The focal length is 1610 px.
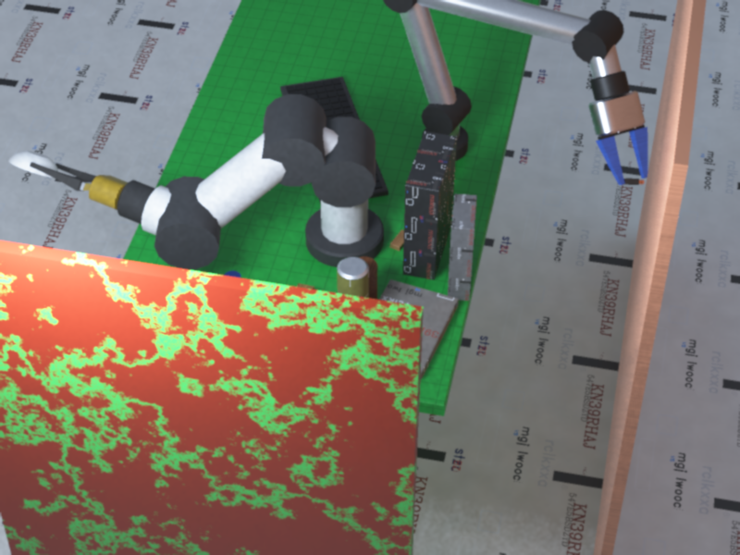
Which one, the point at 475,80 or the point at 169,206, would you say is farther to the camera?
the point at 475,80

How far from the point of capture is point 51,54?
4.706 m

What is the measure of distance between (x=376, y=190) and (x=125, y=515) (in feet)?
2.857

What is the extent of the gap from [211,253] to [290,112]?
27.7 cm

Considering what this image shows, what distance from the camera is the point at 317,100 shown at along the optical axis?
319.9 centimetres

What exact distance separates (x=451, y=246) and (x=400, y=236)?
210mm

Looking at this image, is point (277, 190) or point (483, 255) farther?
point (483, 255)

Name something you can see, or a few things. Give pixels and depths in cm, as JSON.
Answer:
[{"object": "bowl", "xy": [33, 157], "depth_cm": 278.1}]

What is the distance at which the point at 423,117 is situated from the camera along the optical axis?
9.992 ft

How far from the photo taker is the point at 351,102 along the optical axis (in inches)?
126.01

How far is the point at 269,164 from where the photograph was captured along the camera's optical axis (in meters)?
2.720

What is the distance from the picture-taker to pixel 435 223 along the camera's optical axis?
9.090 feet

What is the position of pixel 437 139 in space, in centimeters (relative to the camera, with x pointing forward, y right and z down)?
(281.2, 11.9, -24.2)

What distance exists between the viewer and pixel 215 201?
8.881 ft

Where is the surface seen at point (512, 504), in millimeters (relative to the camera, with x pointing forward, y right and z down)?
(3565, 317, 504)

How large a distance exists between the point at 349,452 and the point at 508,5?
102.2 centimetres

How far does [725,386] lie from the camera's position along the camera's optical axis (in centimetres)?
381.4

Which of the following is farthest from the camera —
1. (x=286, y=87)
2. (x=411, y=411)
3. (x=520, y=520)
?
(x=520, y=520)
